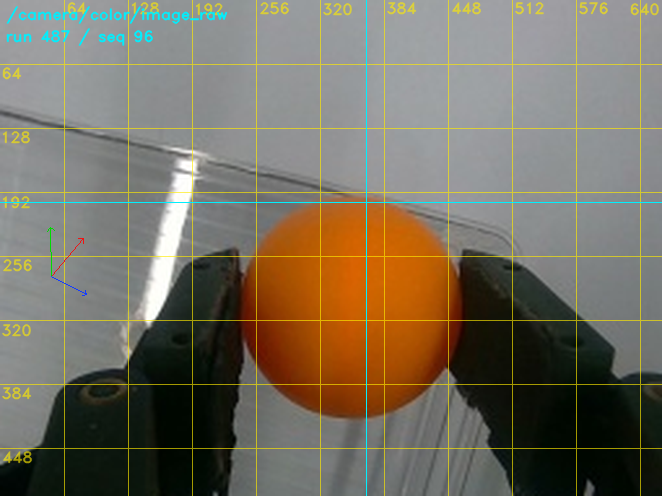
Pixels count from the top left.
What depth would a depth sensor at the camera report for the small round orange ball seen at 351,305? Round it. 0.08 m
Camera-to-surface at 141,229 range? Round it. 0.25 m
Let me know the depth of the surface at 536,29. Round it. 0.24 m
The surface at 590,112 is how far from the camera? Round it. 0.24 m
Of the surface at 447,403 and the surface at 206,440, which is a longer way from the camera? the surface at 447,403
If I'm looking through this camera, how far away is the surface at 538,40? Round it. 0.24 m
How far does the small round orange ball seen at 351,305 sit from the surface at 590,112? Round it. 0.20 m
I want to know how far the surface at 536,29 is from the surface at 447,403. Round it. 0.16 m
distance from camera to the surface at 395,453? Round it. 0.25 m
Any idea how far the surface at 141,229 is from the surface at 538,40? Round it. 0.19 m
